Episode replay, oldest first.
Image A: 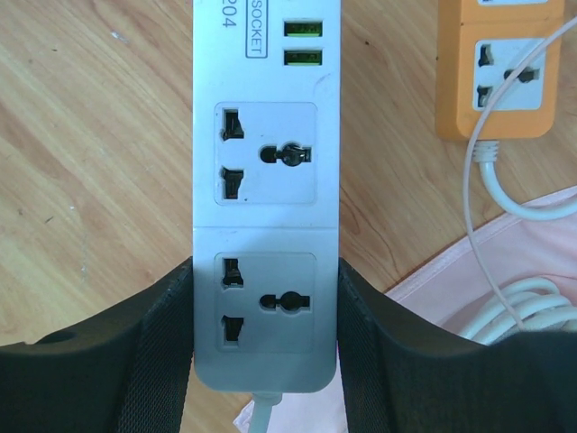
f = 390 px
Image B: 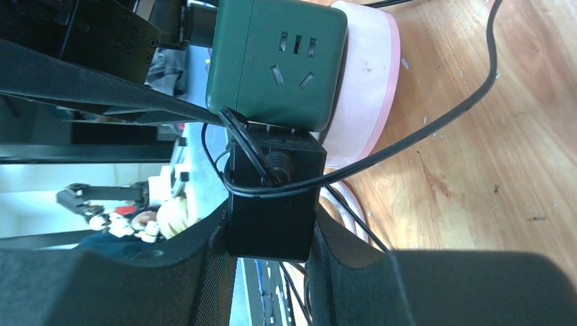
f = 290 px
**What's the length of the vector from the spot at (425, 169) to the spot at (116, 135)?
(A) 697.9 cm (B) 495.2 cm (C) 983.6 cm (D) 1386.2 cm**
B

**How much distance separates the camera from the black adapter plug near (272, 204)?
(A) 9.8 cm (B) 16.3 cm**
A

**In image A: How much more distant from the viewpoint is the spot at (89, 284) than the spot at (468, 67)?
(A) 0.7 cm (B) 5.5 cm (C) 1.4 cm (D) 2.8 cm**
B

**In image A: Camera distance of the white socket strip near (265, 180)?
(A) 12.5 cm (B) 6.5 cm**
A

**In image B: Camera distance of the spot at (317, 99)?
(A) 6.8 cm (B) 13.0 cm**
B

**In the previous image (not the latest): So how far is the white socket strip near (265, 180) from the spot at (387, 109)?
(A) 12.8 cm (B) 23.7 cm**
A

